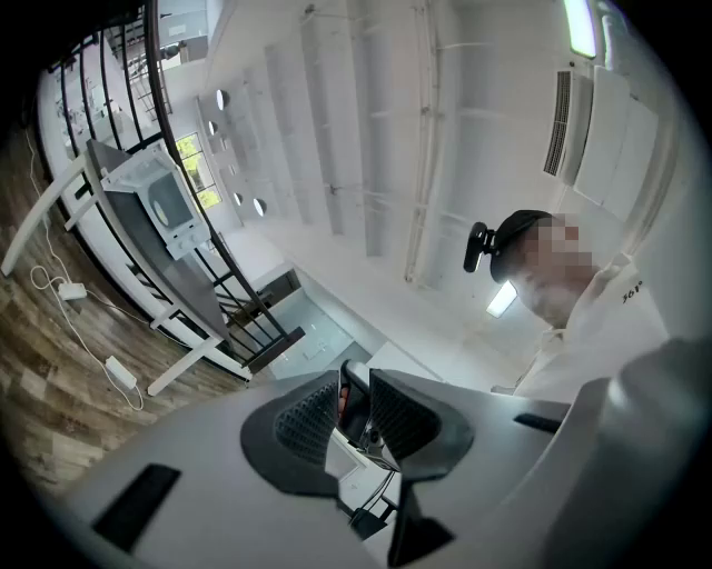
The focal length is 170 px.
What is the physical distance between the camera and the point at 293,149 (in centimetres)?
368.1

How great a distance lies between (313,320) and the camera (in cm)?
540.8

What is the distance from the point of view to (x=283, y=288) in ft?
18.817

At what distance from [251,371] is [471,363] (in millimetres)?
3622

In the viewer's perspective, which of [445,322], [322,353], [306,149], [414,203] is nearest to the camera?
[414,203]

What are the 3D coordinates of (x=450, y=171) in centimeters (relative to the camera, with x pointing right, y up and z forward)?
(124.0, 152.6, 177.9)

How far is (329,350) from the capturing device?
4.733 metres

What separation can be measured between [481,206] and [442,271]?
4.254ft

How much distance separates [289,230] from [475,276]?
18.405ft

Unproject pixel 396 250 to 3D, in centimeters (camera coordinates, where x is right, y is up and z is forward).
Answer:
(88.6, 80.0, 349.8)

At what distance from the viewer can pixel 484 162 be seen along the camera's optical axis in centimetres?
149.5

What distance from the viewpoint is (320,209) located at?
4.474m

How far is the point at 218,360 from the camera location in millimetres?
1874

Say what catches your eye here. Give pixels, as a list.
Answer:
- table (167, 258)
- black railing (240, 287)

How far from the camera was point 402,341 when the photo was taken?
106.45 inches

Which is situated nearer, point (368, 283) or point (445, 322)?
point (445, 322)

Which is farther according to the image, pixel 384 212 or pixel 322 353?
pixel 322 353

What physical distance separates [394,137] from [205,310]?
3.215 metres
